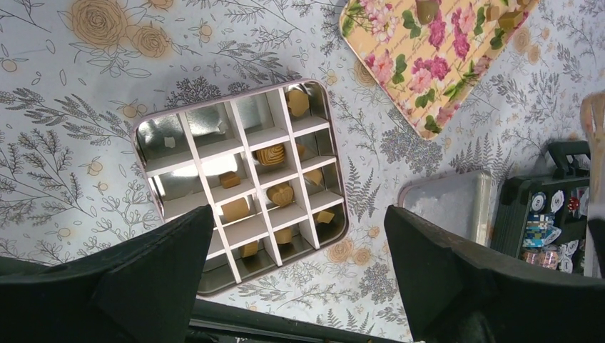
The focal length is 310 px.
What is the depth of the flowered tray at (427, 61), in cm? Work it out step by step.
True span ~ 14.8 cm
Opposite edges: (429, 23), (429, 138)
Apparent span = 138 - 23 = 115 px
Depth = focal length * true span / apparent span = 310 * 14.8 / 115 = 39.9 cm
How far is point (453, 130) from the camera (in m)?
0.458
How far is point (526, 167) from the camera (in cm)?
55.2
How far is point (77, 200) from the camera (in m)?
0.285
